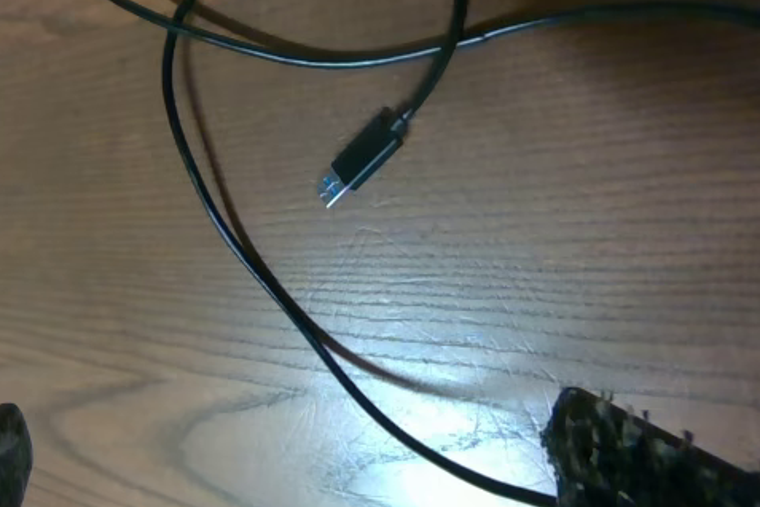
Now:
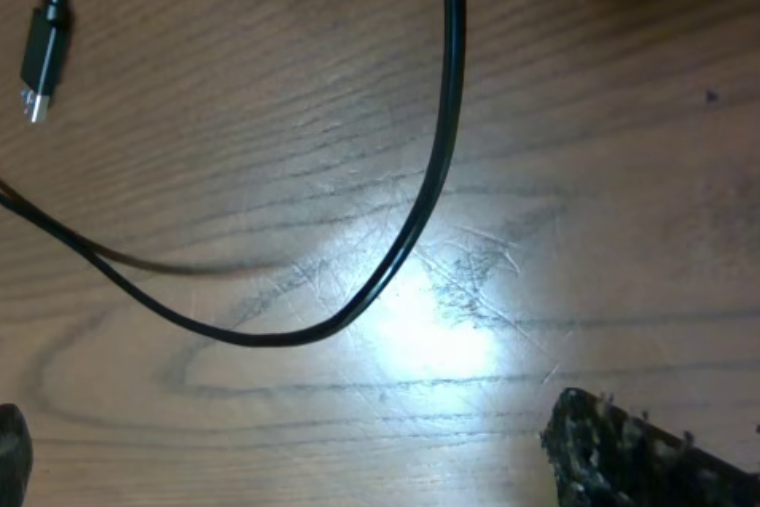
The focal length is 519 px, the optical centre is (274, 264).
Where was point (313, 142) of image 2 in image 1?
[604, 314]
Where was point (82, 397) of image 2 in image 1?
[222, 466]
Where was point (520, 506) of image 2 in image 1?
out of view
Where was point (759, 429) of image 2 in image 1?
out of view
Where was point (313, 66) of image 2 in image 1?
[636, 249]
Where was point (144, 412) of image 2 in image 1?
[285, 502]
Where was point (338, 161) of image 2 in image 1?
[624, 339]
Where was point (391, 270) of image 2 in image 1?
hidden
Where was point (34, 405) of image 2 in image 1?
[164, 456]
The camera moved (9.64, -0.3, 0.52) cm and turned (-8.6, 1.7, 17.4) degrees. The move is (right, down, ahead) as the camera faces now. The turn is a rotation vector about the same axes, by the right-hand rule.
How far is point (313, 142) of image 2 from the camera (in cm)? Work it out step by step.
Match in image 1: (604, 314)
Lens distortion: small
Without the rotation = (604, 314) rotated by (8.6, -1.7, -17.4) degrees = (575, 139)
Disparity in x = 575 − 313 = 262 px
Pixels from centre = 575 − 274 = 301 px
Depth = (focal length × move right − pixels from centre × move ahead) ÷ disparity = (519 × 9.64 − 301 × 0.52) ÷ 262 = (5003.16 − 156.52) ÷ 262 = 4846.64 ÷ 262 = 18.5 cm
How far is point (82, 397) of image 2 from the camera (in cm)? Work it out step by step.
Match in image 1: (222, 466)
Lens distortion: small
Without the rotation = (222, 466) rotated by (8.6, -1.7, -17.4) degrees = (258, 390)
Disparity in x = 258 − 82 = 176 px
Pixels from centre = 258 − 274 = -16 px
Depth = (focal length × move right − pixels from centre × move ahead) ÷ disparity = (519 × 9.64 − (-16) × 0.52) ÷ 176 = (5003.16 − (-8.32)) ÷ 176 = 5011.48 ÷ 176 = 28.5 cm
